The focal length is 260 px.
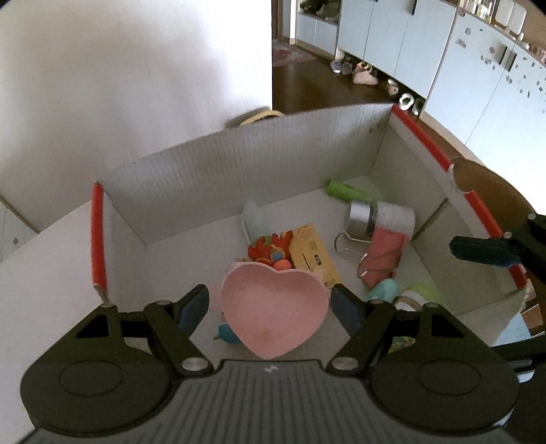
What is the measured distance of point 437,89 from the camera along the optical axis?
4.269ft

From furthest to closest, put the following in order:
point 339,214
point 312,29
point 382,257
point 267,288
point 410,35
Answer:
point 312,29
point 410,35
point 339,214
point 382,257
point 267,288

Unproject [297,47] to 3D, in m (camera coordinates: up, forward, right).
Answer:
(1.910, 2.206, 0.288)

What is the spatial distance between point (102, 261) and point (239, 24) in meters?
0.974

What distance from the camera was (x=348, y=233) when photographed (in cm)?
23.8

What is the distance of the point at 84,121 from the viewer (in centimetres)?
67.5

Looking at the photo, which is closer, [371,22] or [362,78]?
[371,22]

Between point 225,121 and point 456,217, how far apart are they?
3.545ft

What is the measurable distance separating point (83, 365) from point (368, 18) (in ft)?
7.506

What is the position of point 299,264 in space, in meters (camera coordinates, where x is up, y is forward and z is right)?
(-0.030, 0.208, 0.024)

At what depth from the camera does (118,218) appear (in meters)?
0.188

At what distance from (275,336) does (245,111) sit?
44.39 inches

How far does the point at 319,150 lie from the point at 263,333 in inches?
6.69

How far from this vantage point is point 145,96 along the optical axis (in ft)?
2.515

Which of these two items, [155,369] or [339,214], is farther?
[339,214]

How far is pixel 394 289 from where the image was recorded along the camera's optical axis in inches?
7.74

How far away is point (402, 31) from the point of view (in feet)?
4.031

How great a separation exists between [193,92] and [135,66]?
27.0 cm

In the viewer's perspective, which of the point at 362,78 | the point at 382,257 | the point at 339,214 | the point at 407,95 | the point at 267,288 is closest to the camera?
the point at 267,288

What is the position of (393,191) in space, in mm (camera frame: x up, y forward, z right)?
(41, 261, 139)

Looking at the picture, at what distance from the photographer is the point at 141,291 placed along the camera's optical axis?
0.626ft

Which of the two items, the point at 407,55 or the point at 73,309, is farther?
the point at 407,55

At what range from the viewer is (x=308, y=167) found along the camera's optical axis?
25.0cm
